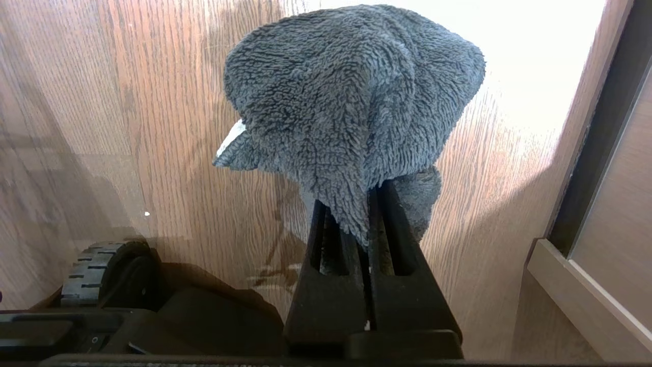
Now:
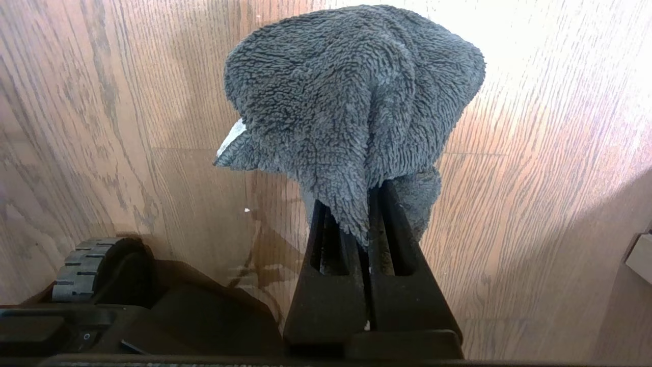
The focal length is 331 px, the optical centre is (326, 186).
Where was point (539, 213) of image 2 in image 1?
[435, 217]
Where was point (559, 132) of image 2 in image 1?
hidden
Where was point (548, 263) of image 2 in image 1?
[454, 267]
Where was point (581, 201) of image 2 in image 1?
[477, 205]
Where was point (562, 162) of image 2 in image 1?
[450, 167]
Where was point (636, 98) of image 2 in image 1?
[517, 103]
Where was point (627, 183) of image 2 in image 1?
[521, 188]
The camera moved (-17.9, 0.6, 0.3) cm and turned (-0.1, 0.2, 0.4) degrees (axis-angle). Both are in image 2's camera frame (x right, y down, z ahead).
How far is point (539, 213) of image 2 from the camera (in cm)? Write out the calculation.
In image 1: (435, 217)
Lens distortion: small
With the camera's turn undone = (435, 217) rotated by (0.1, -0.2, -0.4) degrees = (434, 216)
Parallax in x = 434 − 539 = -105 px
Pixels from centre = 434 − 326 = 108 px
Depth = (focal length × move right − pixels from centre × move ahead) / parallax = (331 × (-17.9) − 108 × 0.3) / (-105) = (-5924.9 − 32.4) / (-105) = -5957.3 / (-105) = 56.7 cm
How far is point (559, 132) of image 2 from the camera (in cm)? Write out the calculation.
In image 1: hidden, so can't triangulate
Estimated depth ≈ 49.1 cm
